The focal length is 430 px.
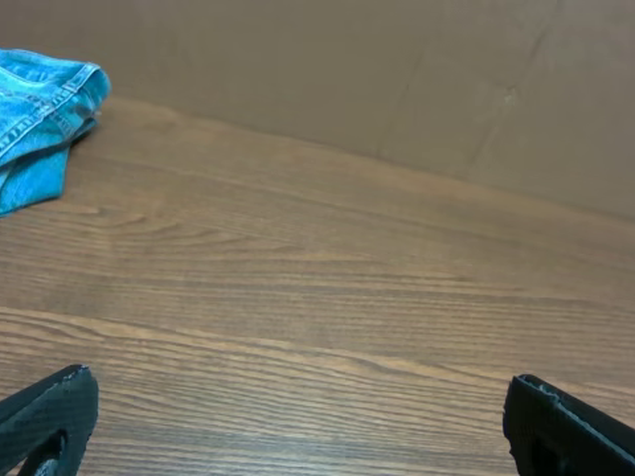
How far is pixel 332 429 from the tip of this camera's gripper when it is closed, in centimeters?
19.6

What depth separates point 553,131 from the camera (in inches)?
25.54

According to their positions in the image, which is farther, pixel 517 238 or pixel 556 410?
pixel 517 238

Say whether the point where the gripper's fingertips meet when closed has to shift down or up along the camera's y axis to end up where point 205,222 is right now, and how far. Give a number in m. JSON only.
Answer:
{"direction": "up", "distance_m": 0.048}

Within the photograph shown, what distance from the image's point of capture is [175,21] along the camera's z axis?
50.8cm

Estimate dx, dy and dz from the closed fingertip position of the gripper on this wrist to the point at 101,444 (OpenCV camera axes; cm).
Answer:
(-11.0, 7.5, 12.5)

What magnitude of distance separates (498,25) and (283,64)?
276 mm

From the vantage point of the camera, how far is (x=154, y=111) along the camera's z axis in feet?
1.798

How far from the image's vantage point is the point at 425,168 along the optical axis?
2.183ft

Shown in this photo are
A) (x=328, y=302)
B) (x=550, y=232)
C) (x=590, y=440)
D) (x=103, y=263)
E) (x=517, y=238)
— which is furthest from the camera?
(x=550, y=232)

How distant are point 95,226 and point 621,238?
74.6 centimetres

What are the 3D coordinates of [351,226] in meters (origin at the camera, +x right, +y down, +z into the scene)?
(0.036, -0.012, 0.469)

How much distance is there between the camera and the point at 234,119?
1.931ft

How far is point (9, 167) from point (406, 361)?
1.130 ft

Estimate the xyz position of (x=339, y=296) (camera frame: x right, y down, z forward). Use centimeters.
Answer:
(1.8, 5.1, 37.3)

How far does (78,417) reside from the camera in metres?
0.087

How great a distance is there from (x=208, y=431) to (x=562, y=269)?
0.482 m

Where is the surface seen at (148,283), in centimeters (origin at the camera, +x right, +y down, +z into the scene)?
(-12.6, 3.4, 31.8)

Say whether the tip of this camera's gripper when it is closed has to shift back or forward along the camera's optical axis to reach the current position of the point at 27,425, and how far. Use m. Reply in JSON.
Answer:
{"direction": "back", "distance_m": 0.025}

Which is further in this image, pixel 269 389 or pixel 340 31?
pixel 340 31

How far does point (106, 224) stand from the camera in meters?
0.354

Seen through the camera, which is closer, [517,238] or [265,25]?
[265,25]

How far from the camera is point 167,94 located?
55.9 centimetres

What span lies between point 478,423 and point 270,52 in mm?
468

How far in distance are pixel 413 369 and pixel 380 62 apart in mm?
402

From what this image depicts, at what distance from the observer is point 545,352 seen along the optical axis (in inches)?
15.72

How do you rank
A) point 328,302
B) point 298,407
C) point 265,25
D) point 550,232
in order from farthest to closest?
point 550,232, point 265,25, point 328,302, point 298,407
